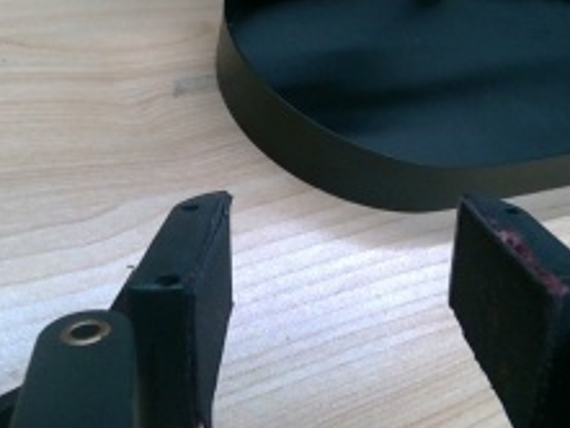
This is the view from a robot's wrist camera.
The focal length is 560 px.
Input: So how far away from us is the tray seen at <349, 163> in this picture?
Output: around 20.4 centimeters
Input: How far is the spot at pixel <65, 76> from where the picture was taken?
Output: around 22.4 centimeters
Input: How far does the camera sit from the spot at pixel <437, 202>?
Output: around 22.0 centimeters
